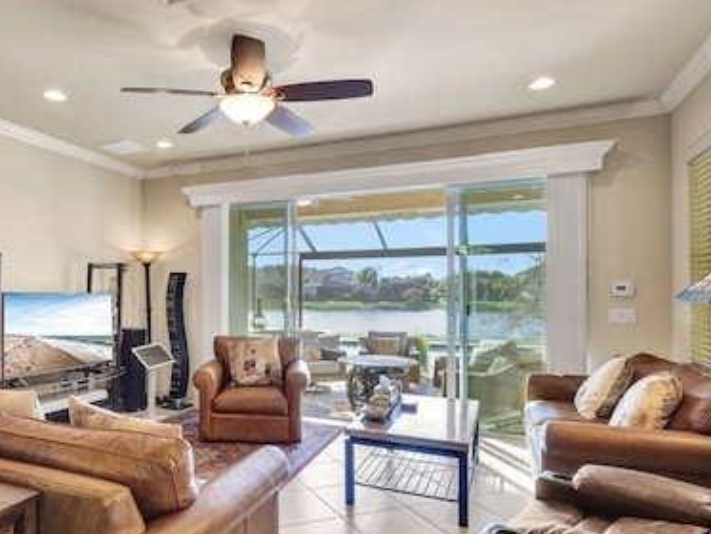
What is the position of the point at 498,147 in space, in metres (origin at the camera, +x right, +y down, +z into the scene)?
(1.20, -1.03, 5.06)

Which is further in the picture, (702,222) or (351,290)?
(351,290)

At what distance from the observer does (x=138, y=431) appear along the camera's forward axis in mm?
1586

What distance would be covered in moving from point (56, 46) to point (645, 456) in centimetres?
395

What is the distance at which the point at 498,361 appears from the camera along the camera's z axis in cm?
505

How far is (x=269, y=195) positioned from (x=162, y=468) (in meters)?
4.48

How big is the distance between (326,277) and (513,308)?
154 inches

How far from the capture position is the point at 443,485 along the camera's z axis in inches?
142

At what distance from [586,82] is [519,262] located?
1497 mm

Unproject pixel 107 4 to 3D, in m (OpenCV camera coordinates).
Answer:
(-1.32, -1.39, 2.69)

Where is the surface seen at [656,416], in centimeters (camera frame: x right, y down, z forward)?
(151, 79, 298)

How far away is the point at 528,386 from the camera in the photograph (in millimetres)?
4191

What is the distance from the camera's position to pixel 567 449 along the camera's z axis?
281 cm

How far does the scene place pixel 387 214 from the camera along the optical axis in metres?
7.85

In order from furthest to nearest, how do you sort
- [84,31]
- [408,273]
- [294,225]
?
1. [408,273]
2. [294,225]
3. [84,31]

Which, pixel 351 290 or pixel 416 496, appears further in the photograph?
pixel 351 290

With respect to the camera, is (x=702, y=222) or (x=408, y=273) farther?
(x=408, y=273)

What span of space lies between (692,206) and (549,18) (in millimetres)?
1916

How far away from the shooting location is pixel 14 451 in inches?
56.3

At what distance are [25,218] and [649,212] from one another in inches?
212

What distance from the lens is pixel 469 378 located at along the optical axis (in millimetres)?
5114

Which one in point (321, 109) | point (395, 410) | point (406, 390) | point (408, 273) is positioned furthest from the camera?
point (408, 273)

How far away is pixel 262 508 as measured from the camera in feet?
6.51
